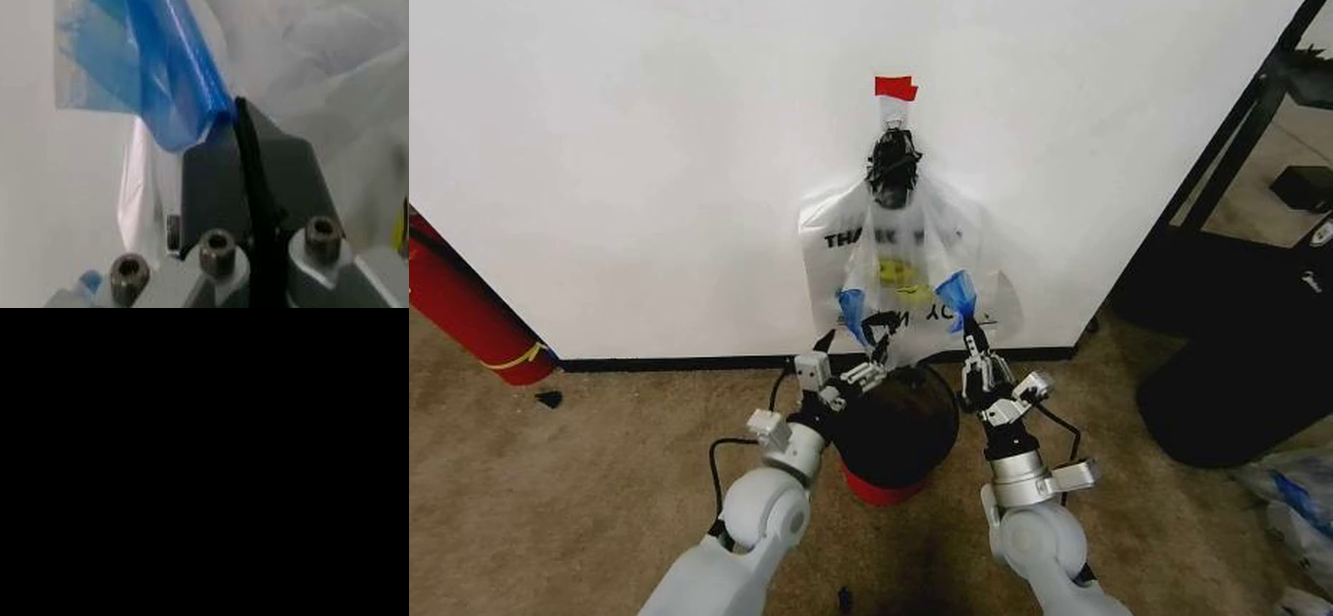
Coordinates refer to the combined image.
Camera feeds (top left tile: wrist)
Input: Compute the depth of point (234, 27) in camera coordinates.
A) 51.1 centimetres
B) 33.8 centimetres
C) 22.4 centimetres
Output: B) 33.8 centimetres
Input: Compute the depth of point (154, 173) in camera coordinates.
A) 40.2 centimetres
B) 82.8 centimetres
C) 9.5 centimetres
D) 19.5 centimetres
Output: A) 40.2 centimetres
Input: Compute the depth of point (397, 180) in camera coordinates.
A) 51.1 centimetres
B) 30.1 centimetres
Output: B) 30.1 centimetres
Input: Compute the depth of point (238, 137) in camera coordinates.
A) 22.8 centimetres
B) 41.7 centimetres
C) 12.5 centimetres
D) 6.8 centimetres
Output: C) 12.5 centimetres
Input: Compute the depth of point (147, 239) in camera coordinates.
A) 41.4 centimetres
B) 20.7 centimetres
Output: A) 41.4 centimetres
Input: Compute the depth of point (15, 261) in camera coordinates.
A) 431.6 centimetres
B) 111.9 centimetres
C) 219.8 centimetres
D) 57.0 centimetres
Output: D) 57.0 centimetres
